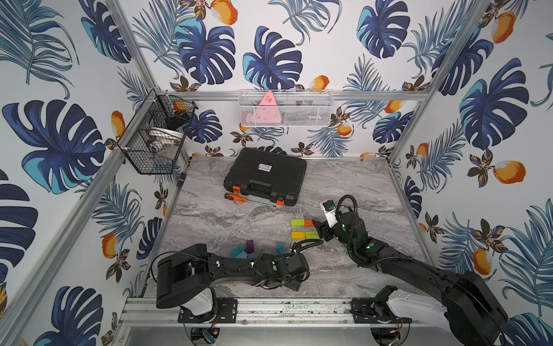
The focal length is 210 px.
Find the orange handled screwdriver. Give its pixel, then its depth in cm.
(228, 196), 104.4 cm
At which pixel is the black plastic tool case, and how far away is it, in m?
(277, 177), 1.043 m
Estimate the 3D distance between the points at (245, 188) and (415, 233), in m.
0.811
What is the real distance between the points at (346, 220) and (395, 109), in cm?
69.7
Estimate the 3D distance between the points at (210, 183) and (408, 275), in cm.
93.9
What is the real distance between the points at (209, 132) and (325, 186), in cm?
67.9
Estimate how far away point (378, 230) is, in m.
0.963
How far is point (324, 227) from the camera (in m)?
0.749
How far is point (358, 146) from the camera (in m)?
1.230
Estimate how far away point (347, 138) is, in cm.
117.8
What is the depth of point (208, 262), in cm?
46.3
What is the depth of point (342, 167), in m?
1.212
